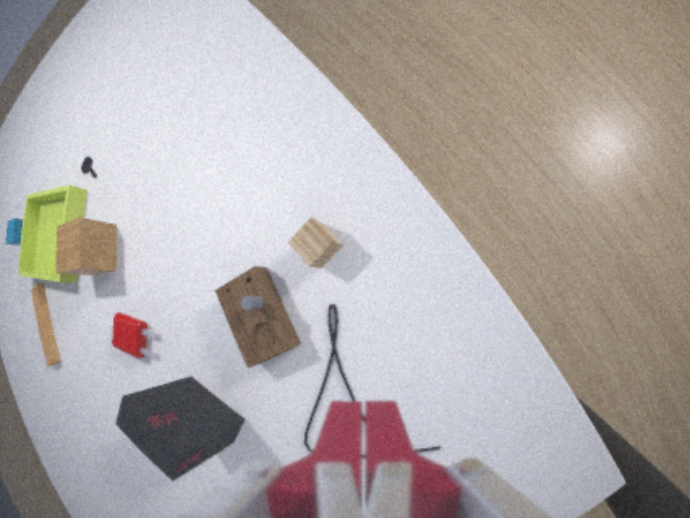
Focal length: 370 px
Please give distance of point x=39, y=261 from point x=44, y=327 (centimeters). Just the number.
11.3

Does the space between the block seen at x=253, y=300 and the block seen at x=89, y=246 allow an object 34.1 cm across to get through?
No.

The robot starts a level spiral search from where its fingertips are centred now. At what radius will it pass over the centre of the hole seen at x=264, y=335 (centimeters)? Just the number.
12.9

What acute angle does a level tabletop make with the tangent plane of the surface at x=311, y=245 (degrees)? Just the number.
0

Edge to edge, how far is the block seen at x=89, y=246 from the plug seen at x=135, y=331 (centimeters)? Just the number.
5.3

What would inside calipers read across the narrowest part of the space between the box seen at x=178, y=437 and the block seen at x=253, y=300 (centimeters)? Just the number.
6.0

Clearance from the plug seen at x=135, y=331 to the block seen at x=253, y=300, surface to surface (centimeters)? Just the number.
10.9

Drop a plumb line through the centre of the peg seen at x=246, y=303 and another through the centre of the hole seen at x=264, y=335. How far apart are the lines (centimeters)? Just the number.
2.9

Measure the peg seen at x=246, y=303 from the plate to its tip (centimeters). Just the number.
1.9

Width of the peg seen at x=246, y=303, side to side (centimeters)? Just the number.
1.1

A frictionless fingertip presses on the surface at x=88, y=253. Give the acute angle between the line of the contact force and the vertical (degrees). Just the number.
89

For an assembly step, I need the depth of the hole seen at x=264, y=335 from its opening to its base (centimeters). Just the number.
0.4

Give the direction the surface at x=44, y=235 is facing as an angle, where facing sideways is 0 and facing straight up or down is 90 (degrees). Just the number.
88

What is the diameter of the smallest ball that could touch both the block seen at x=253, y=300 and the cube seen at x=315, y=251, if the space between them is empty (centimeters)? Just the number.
3.9

